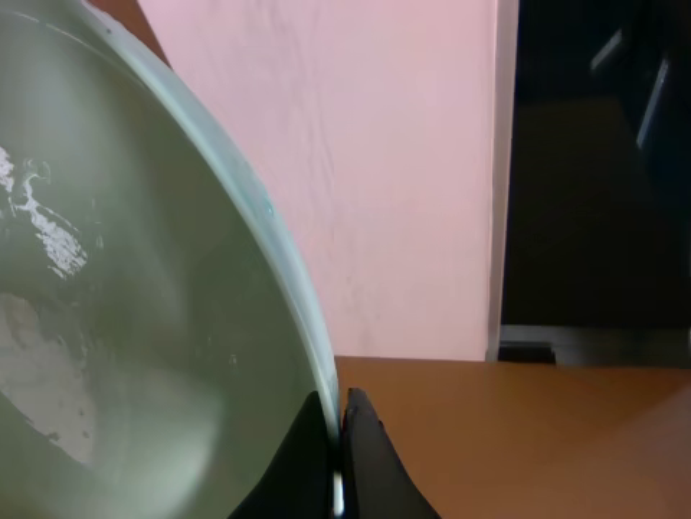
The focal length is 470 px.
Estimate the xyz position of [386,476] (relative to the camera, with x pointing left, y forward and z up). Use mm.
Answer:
(-5, 62, -28)

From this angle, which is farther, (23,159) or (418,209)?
(418,209)

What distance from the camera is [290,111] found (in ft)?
1.766

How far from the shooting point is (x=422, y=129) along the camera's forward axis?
0.543 metres

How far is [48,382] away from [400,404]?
821 millimetres

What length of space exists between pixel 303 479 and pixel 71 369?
0.099 metres

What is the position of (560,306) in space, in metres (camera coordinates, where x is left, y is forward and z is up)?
(-0.433, 0.954, -0.094)

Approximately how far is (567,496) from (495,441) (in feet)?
0.428

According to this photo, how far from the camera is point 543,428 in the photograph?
0.827m

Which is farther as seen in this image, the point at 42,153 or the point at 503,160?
the point at 503,160

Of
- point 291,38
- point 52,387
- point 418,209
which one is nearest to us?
point 52,387

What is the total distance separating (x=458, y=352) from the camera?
0.933 metres

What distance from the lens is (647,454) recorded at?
773 millimetres

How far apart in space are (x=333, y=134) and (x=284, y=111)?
64 mm

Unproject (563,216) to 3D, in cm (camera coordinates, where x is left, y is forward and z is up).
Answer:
(-45.0, 97.8, 8.8)

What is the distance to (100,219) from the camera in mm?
109

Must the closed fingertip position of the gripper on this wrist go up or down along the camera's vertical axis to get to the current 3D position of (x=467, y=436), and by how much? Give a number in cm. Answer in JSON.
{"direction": "down", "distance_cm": 27.7}

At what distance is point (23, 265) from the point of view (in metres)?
0.119

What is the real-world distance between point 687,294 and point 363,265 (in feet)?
2.159

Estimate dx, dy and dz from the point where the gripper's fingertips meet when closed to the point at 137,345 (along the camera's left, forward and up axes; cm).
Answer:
(5.1, 2.5, 1.2)

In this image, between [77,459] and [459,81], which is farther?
[459,81]

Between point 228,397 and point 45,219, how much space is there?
2.49 inches

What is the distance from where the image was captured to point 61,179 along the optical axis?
108 millimetres

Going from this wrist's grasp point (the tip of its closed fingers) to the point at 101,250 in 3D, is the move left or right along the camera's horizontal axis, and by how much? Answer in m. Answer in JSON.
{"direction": "left", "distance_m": 0.057}

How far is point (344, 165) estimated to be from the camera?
0.594m

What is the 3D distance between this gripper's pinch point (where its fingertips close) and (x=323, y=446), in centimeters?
2.4

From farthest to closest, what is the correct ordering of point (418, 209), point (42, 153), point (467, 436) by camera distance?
point (467, 436) → point (418, 209) → point (42, 153)
